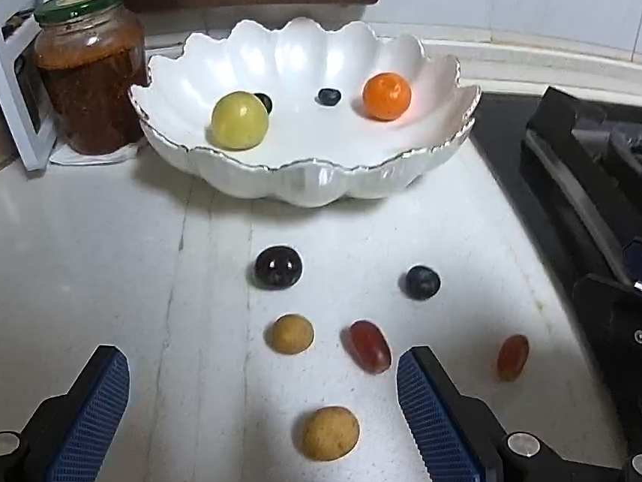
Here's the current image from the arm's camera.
> Which one, the jar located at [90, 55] or the yellow-green fruit located at [240, 116], is not the rightmost of the two?
the jar
> If the jar were turned to face the tan round fruit located at [332, 432], would it be facing to the left or right in the photo?
right
> Would the lens need a longer focus distance for the tan round fruit located at [332, 432] than for the jar?
no
> For the tan round fruit located at [332, 432] and the jar to be equally far from the camera by moving only the jar, should the jar go away from the camera or toward the camera?
toward the camera
> Trimming the image upward from its lower edge, which of the tan round fruit located at [332, 432] or the jar is the first to be trimmed off?
the tan round fruit
